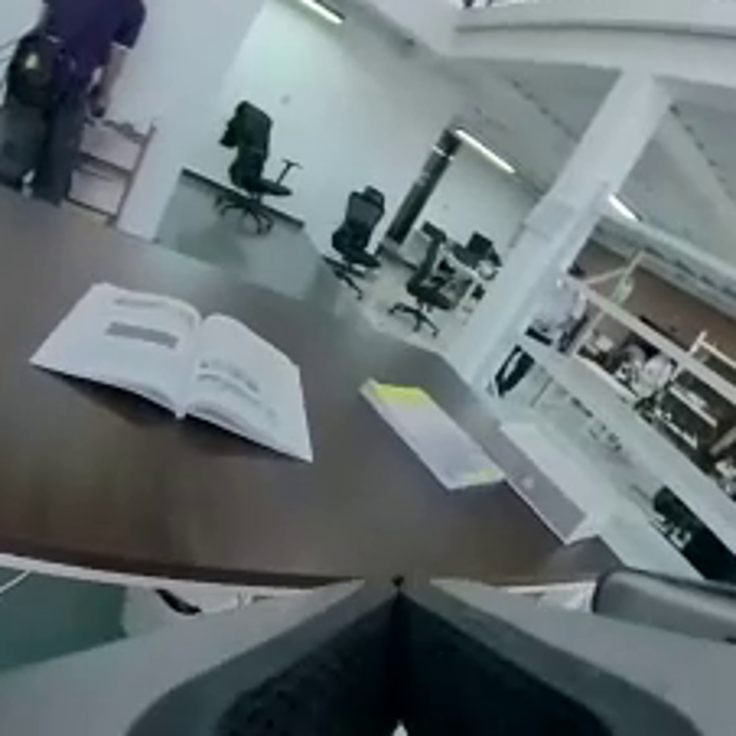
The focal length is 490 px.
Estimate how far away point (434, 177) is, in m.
5.73
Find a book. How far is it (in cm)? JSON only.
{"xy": [200, 366], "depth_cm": 64.2}
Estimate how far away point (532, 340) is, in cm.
293.6
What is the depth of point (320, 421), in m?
0.75
